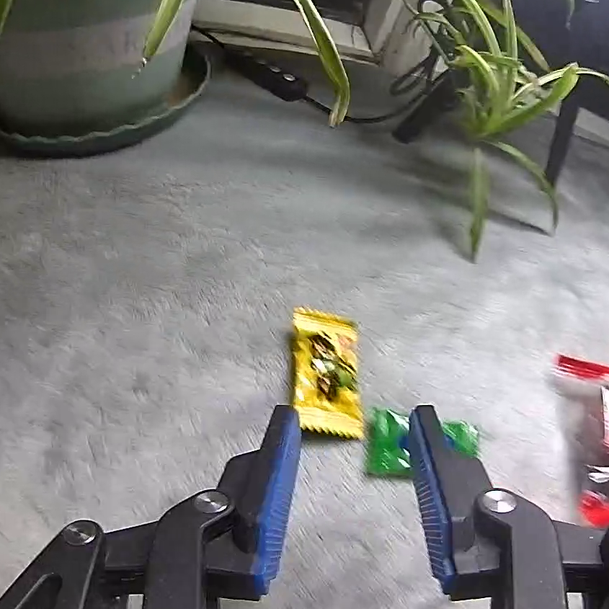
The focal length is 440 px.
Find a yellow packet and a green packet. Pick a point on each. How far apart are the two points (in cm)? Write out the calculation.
Yellow packet: at (328, 405), depth ≈ 15.7 cm
Green packet: at (388, 457), depth ≈ 15.5 cm
Difference across the image ≈ 2.9 cm
Depth difference = 15.7 - 15.5 = 0.2 cm
Straight-line distance = sqrt(difference across the image^2 + depth difference^2) = sqrt(2.9^2 + 0.2^2) = 2.9 cm
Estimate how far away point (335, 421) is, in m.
0.156
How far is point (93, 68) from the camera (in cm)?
16.3
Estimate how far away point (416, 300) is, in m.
0.209
